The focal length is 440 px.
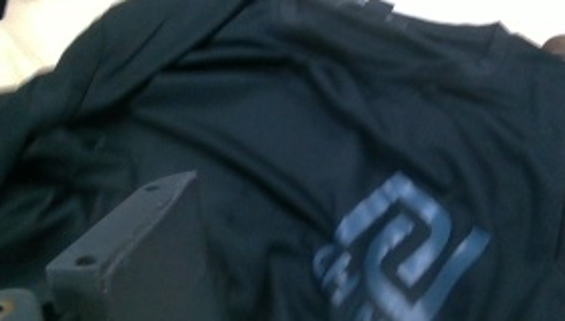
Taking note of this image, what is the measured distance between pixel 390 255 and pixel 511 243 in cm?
5.9

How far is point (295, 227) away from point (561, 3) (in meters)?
0.258

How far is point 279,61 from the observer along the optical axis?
0.291 metres

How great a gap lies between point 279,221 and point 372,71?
0.115m

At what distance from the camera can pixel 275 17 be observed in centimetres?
31.4

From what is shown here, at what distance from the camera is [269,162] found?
0.815ft

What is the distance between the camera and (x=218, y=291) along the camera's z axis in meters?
0.204

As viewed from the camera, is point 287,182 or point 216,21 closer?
point 287,182

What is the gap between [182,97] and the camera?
0.282m

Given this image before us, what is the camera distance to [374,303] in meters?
0.198

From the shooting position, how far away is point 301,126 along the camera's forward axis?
0.259 m

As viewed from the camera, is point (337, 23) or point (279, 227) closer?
point (279, 227)

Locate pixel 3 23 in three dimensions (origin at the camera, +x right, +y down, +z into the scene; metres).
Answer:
(-0.207, -0.103, 0.359)

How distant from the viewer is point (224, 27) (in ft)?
1.035

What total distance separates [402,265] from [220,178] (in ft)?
0.354

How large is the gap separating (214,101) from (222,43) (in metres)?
0.053

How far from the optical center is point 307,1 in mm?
321

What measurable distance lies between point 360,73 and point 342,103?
0.030 m

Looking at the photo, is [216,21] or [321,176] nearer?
[321,176]

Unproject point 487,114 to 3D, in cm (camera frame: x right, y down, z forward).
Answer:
(11.9, -2.7, 24.2)

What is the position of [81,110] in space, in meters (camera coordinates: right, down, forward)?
(-0.111, -0.028, 0.262)
